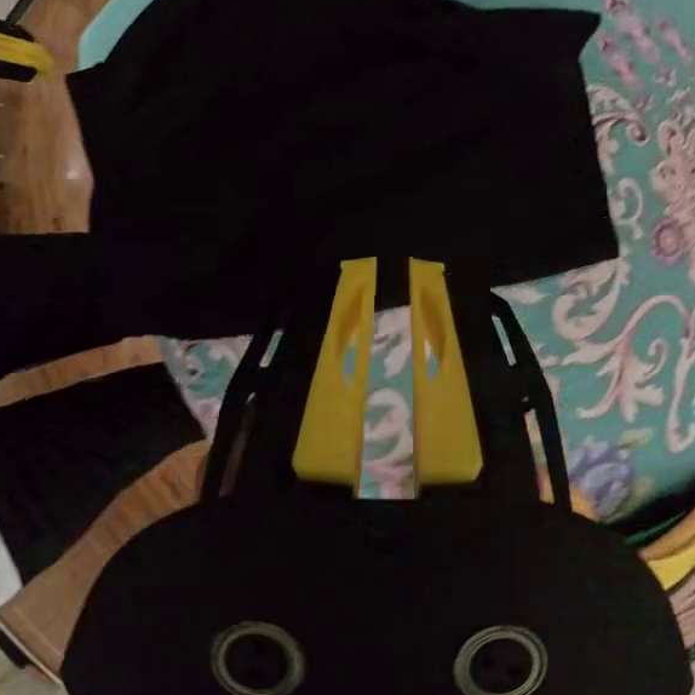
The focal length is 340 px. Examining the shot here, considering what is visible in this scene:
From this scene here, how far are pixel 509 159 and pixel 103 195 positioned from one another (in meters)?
0.471

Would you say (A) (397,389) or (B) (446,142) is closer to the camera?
(B) (446,142)

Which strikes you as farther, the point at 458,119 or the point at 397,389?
the point at 397,389

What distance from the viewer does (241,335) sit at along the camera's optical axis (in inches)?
13.93

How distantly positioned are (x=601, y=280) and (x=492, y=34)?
0.287 metres

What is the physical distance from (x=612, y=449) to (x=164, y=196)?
1.970 feet

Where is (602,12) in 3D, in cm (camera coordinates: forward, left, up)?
(18.7, -29.7, 37.0)

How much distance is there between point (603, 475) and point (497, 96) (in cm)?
46.1

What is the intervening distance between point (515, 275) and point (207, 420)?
368mm

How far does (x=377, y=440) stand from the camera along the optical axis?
0.366 m

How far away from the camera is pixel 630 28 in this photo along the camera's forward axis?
184 millimetres

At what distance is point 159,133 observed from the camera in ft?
1.009

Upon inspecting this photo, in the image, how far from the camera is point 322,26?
25.0 centimetres

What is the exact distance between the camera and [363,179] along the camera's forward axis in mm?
292

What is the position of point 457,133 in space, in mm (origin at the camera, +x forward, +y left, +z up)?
(267, -103, 199)

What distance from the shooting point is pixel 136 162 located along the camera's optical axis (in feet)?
1.047

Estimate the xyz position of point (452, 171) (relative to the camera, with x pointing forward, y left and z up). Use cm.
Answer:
(27.9, -9.8, 16.3)

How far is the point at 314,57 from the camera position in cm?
26.3

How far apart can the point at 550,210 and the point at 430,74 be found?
18.3 cm

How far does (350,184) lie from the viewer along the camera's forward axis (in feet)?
0.969
